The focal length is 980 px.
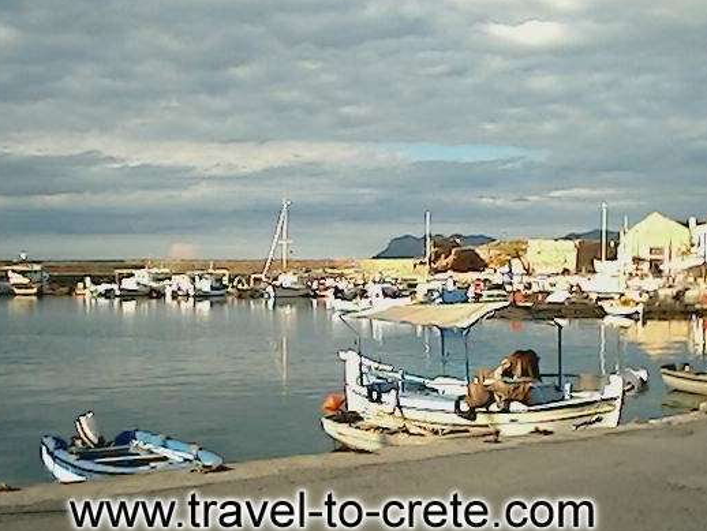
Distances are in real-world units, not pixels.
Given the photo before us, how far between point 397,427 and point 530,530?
487 inches

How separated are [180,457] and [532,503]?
29.5 feet

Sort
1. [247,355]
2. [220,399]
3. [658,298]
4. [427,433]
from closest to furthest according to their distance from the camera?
[427,433] → [220,399] → [247,355] → [658,298]

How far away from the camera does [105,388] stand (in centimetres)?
3329

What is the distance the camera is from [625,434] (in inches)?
411

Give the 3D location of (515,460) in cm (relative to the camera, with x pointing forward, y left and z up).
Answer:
(901, -147, -178)

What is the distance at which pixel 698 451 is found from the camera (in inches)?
380

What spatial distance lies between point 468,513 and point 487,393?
10480mm

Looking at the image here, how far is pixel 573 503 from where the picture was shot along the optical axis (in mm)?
7542

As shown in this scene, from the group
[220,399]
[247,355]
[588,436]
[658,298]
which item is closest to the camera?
[588,436]

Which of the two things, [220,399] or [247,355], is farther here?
[247,355]

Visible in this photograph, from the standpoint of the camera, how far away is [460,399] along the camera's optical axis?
18.3m

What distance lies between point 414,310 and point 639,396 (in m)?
9.94

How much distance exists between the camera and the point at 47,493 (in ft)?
24.6

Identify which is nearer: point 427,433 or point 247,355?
point 427,433

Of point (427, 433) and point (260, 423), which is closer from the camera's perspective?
point (427, 433)

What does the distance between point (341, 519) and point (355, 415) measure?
13.9 meters

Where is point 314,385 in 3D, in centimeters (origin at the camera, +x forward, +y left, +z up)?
(3312, 131, -405)

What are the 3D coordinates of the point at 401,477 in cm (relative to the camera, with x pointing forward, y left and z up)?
(826, -41, -177)

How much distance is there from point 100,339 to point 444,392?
125 ft

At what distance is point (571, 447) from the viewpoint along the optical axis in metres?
9.75

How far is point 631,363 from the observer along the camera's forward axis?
39925 millimetres

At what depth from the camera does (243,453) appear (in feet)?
68.0
